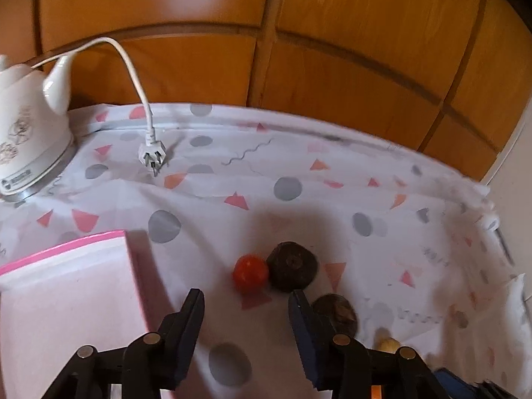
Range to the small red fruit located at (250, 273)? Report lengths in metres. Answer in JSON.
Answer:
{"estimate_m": 0.164}
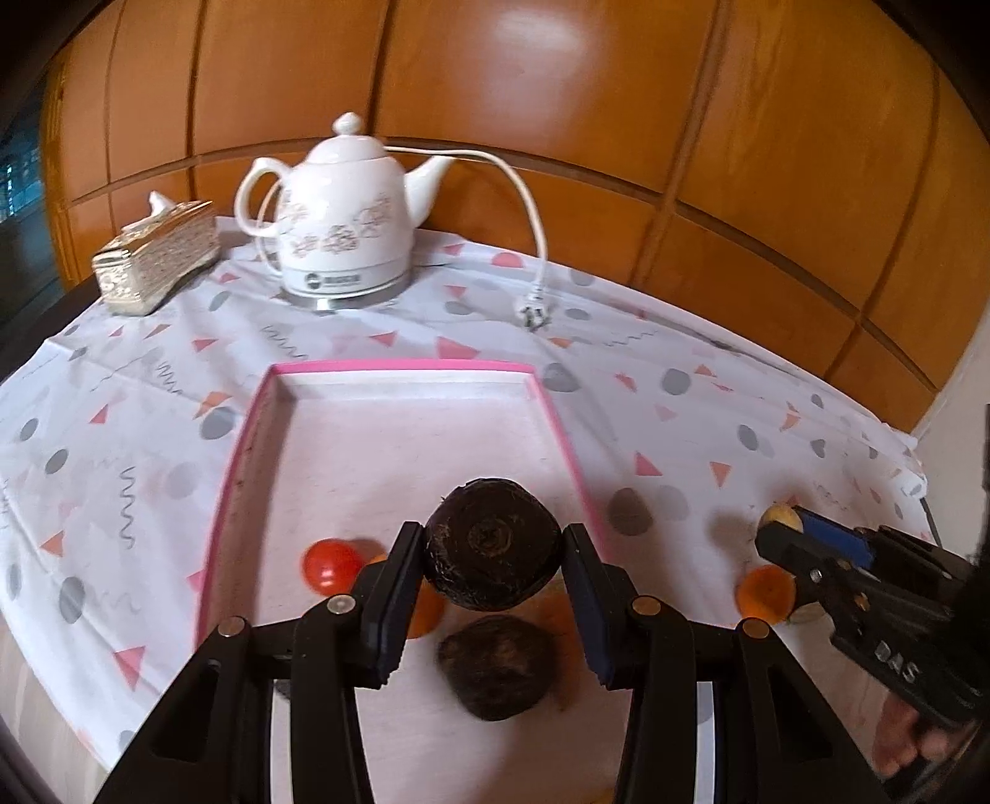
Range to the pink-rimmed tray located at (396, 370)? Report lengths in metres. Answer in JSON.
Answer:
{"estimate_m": 0.249}
